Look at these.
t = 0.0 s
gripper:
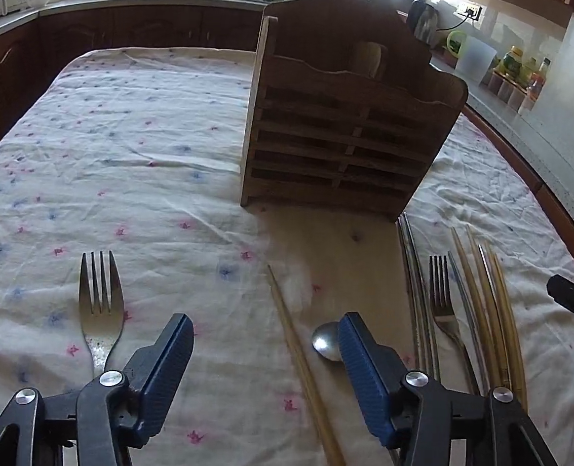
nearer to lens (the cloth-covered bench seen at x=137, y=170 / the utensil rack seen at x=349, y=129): the utensil rack
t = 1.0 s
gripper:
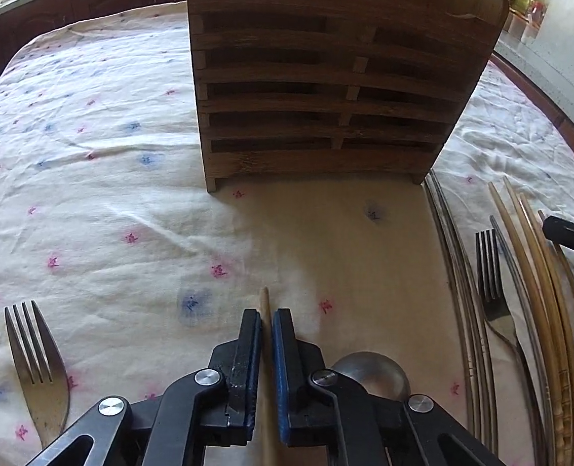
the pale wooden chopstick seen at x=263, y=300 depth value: 13.3 centimeters
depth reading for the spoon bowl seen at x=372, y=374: 11.8 centimeters
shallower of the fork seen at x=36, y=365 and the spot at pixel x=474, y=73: the fork seen at x=36, y=365
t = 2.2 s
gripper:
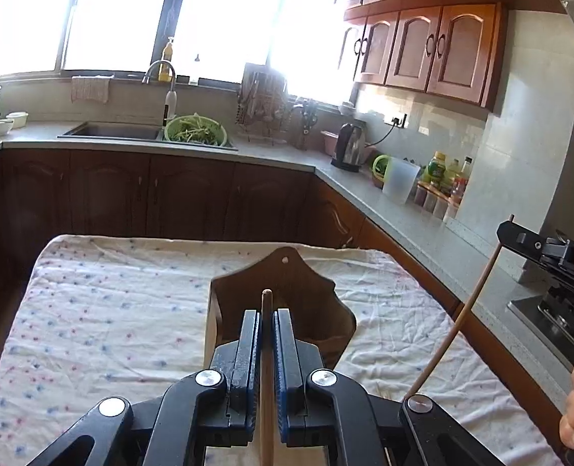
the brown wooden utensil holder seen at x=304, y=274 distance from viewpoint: 33.7 centimeters
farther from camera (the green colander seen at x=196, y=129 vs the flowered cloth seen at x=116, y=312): the green colander
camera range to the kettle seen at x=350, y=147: 145.4 centimeters
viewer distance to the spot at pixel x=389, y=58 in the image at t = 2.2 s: 128.0 centimeters
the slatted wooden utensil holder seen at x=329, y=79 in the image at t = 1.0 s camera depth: 12.3 centimeters
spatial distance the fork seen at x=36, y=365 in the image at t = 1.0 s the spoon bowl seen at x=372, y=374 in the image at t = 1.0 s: 14.5 centimeters
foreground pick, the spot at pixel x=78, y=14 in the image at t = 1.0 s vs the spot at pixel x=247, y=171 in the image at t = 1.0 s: the spot at pixel x=247, y=171 in the image at t = 1.0 s
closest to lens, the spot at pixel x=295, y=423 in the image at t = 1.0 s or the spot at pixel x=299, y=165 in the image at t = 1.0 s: the spot at pixel x=295, y=423 in the image at t = 1.0 s
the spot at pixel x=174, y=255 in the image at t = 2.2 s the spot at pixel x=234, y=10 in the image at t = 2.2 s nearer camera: the spot at pixel x=174, y=255 in the image at t = 2.2 s
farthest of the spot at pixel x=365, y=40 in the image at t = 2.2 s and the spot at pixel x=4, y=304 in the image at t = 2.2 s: the spot at pixel x=365, y=40 in the image at t = 2.2 s
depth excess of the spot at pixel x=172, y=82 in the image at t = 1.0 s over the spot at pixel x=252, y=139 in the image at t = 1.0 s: 8.5 centimeters
